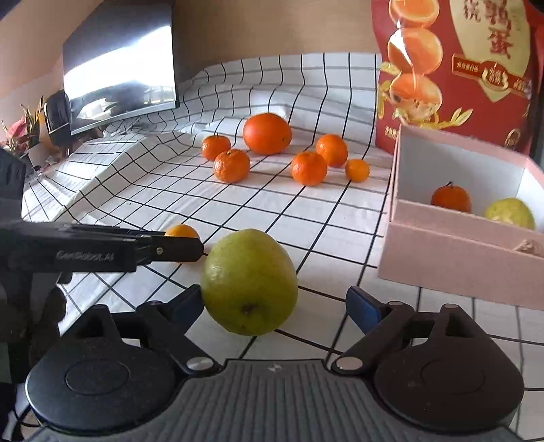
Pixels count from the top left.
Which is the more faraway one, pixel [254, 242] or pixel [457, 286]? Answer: pixel [457, 286]
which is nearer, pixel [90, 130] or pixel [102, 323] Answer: pixel [102, 323]
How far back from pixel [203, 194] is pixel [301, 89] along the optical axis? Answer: 115 millimeters
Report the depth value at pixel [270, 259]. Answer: 119 millimeters
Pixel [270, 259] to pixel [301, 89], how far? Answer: 420 millimeters
